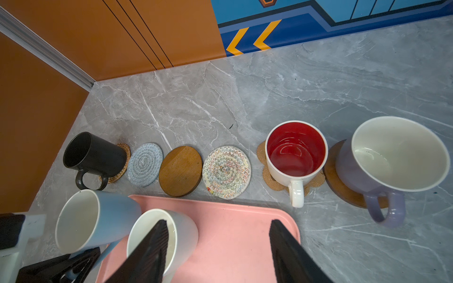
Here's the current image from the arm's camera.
Q1. How far are the gripper fingertips from the light blue mug at pixel (81, 220)?
A1. 31.6 centimeters

Q2. Locate the tray with one point.
A2. (233, 220)

